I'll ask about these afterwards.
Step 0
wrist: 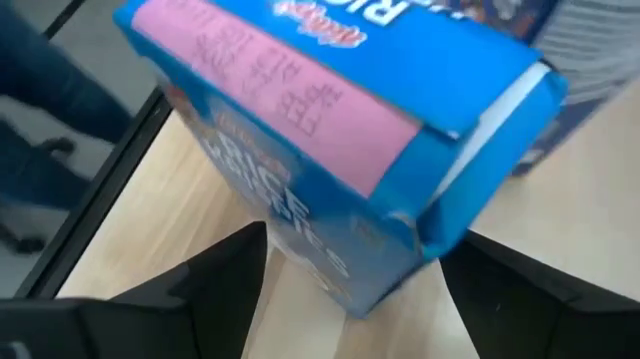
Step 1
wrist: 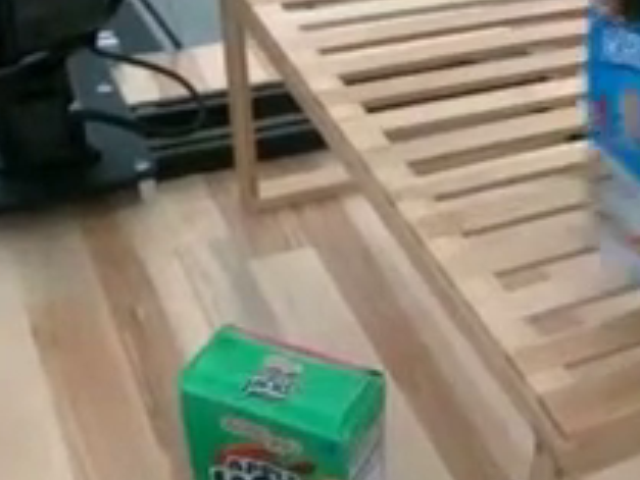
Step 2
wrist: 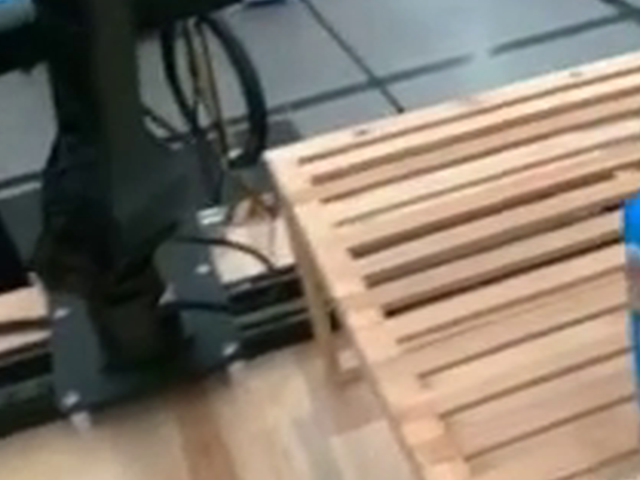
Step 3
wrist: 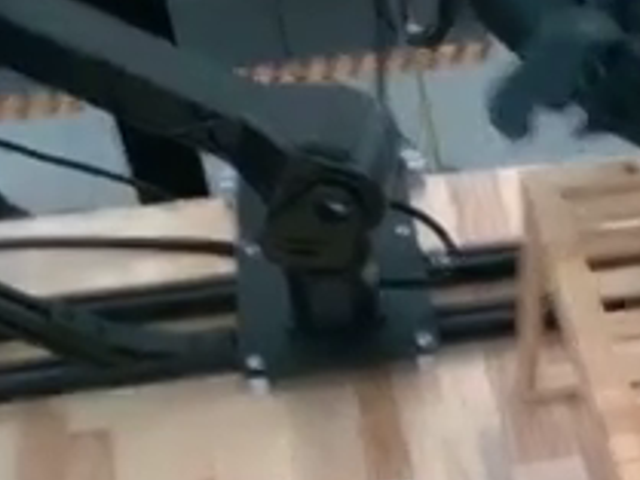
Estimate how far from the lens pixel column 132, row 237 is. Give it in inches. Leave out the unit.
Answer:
30.2
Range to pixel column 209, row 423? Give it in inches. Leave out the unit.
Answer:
25.0
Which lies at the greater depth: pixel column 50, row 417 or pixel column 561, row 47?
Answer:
pixel column 50, row 417
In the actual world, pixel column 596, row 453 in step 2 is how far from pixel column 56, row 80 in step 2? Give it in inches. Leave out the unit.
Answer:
15.8
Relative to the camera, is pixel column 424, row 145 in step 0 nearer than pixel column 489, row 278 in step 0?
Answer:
Yep
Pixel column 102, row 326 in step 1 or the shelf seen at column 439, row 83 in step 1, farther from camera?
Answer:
pixel column 102, row 326 in step 1
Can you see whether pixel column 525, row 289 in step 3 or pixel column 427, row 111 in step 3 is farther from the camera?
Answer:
pixel column 427, row 111 in step 3
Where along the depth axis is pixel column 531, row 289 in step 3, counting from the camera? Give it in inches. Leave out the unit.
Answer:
22.0
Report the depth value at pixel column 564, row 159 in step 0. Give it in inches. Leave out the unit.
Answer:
6.3
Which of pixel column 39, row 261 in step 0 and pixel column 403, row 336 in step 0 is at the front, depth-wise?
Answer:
pixel column 403, row 336 in step 0
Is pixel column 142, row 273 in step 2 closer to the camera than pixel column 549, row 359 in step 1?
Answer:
Nope
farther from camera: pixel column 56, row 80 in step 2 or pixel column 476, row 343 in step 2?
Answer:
pixel column 56, row 80 in step 2
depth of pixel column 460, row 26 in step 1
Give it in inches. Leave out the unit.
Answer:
21.2
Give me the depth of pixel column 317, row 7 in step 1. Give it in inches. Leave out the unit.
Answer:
21.9
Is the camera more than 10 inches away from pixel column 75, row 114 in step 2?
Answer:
Yep
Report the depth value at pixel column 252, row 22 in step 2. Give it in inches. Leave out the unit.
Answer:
152.7
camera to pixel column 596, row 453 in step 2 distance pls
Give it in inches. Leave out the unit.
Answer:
13.7
